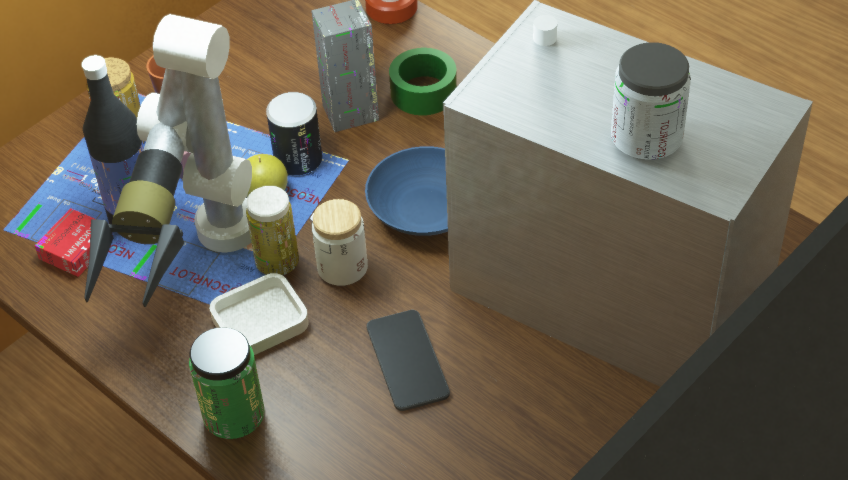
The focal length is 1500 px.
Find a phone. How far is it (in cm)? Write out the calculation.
Position in the image: (407, 360)
Opposite edges: (381, 369), (433, 350)
Span in the image = sqrt((433 - 381)**2 + (369 - 350)**2) = 55 px
Real span ~ 7.6 cm
Depth = focal length * real span / span in the image = 1500 * 7.6 / 55 = 207.3 cm
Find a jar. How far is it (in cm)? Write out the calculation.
Position in the image: (339, 242)
Opposite edges: (334, 199), (344, 284)
Span in the image = sqrt((344 - 334)**2 + (284 - 199)**2) = 86 px
Real span ~ 12.4 cm
Depth = focal length * real span / span in the image = 1500 * 12.4 / 86 = 216.3 cm
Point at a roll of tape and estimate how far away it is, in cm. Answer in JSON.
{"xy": [422, 67], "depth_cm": 238.8}
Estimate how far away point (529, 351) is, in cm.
202.6
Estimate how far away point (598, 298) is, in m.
1.926
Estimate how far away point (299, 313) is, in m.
2.077
